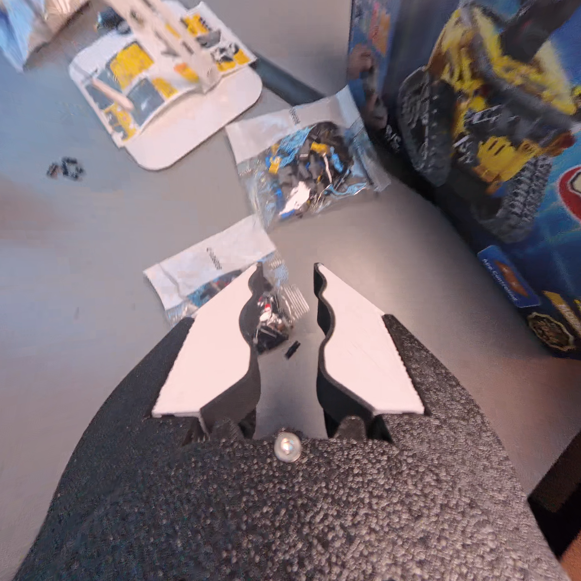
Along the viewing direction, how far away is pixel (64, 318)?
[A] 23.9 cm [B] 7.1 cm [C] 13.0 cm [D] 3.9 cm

A

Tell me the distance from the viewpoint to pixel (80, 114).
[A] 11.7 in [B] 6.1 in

A

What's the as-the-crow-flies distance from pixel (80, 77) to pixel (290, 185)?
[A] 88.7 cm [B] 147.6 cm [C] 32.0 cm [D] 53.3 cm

C

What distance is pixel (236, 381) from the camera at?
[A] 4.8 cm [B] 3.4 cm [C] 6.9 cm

C

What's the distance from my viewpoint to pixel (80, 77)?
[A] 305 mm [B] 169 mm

A

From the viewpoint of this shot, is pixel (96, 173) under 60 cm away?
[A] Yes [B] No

A

